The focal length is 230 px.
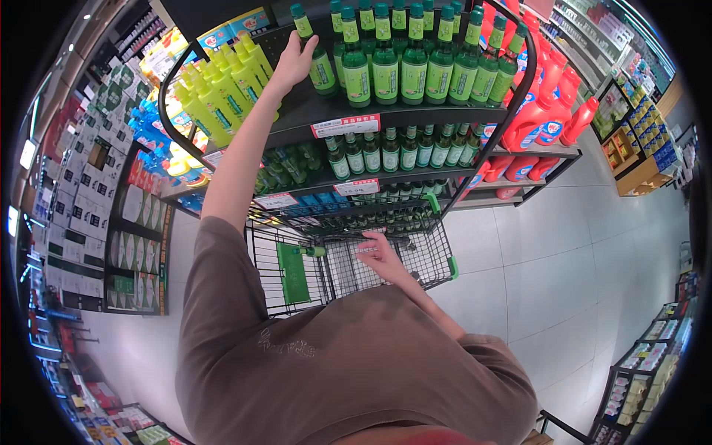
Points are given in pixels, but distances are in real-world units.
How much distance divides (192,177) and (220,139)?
53.0 cm

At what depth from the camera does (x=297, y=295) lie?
2.924 feet

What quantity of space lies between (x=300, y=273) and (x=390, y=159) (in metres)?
0.63

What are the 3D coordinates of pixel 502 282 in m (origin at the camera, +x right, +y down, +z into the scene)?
(0.999, 0.433, 1.310)

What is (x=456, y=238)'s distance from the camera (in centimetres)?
154.3

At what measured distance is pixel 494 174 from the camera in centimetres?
102.1

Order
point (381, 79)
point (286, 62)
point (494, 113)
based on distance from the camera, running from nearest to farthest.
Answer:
point (286, 62), point (381, 79), point (494, 113)

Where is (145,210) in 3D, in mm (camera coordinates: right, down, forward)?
(-1895, -85, 1372)

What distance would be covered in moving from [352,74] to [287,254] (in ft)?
2.45

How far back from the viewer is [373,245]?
550 mm

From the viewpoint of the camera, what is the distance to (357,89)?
1.298 feet

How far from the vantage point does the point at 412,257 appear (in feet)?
3.58

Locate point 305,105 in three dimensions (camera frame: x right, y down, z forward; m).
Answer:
(-0.122, -0.264, 0.469)

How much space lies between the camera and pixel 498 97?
0.39 m

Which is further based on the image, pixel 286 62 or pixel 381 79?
pixel 381 79

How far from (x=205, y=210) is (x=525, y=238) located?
1881mm

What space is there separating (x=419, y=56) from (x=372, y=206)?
0.70 m

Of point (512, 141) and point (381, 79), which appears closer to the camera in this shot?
point (381, 79)

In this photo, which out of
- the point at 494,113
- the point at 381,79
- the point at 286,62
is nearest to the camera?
the point at 286,62

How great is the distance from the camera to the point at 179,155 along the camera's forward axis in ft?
2.27

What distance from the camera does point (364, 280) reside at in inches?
44.88

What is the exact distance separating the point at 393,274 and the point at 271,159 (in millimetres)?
453
